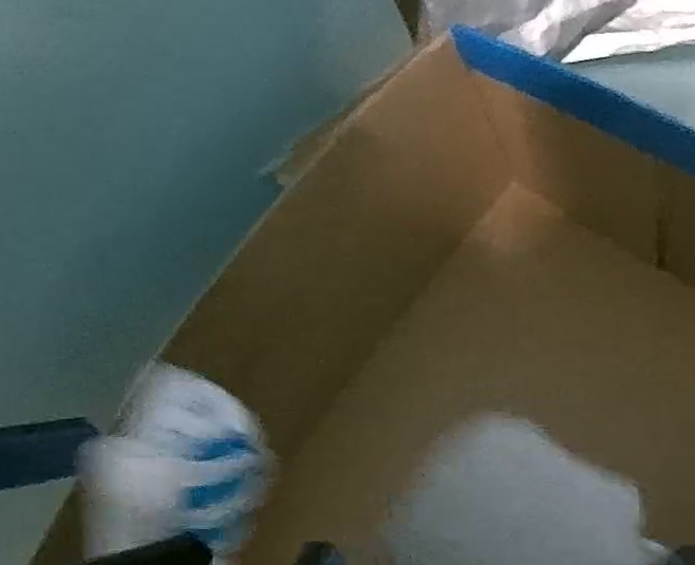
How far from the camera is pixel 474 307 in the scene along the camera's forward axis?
308mm

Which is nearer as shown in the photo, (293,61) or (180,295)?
(293,61)

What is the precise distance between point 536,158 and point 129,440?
217 mm

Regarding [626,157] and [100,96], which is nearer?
[626,157]

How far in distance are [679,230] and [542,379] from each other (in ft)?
0.299

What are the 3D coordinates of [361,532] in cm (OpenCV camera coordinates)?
(0.4, 11.4, 28.4)

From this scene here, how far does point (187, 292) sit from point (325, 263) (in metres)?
0.140

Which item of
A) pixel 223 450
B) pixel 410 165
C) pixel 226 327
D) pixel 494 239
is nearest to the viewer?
pixel 223 450

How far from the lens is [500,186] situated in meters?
0.324

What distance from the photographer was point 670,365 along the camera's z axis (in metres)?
0.254

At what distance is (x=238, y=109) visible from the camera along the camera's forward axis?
32.3 centimetres

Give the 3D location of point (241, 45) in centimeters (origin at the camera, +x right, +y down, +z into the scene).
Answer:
(-5.5, -11.4, 30.0)

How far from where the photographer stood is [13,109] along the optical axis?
0.258 m

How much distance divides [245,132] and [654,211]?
0.676 ft

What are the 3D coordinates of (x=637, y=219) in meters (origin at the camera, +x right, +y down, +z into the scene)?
(0.119, -0.030, 0.253)

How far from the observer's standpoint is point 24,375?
1.141 feet

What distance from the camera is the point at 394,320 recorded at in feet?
1.055

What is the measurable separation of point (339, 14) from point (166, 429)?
239mm

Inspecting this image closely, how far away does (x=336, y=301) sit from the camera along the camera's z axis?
288mm

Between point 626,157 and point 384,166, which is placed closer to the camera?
point 626,157

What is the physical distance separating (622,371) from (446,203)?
0.370ft

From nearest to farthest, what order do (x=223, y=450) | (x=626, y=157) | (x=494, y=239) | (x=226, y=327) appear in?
(x=223, y=450) → (x=626, y=157) → (x=226, y=327) → (x=494, y=239)

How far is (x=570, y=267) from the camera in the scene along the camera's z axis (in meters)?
0.295
